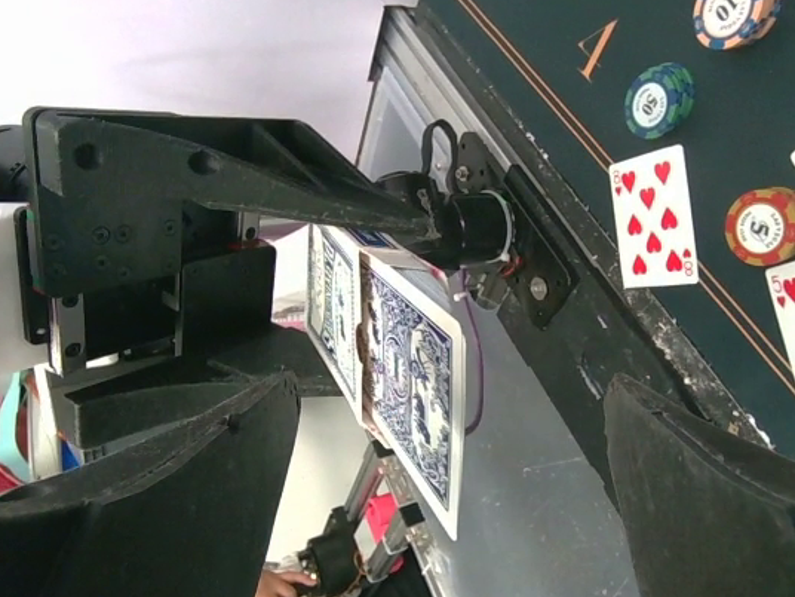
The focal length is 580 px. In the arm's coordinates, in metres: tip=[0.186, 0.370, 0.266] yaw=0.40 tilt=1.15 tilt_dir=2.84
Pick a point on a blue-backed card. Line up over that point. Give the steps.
Blue-backed card: pixel (416, 389)
Going straight down, the gripper lands at: (453, 383)
Error right in the picture: about -0.024 m
Error up in the picture: about -0.010 m
Picture right, in the arm's axes = (cos(yaw), sin(yaw)) = (cos(0.40), sin(0.40)) = (0.921, 0.389)
Picture up, in the arm's axes = (-sin(yaw), cos(yaw)) = (-0.389, 0.921)
Move = error right * picture right + error up * picture up = -0.024 * (0.921, 0.389) + (-0.010) * (-0.389, 0.921) = (-0.018, -0.019) m
Goal = tip + move = (0.186, 0.370) + (-0.018, -0.019) = (0.168, 0.351) m
Distance to move = sqrt((-0.018)^2 + (-0.019)^2) = 0.026 m
Lined up already (within 0.02 m)? 0.026 >= 0.02, so no
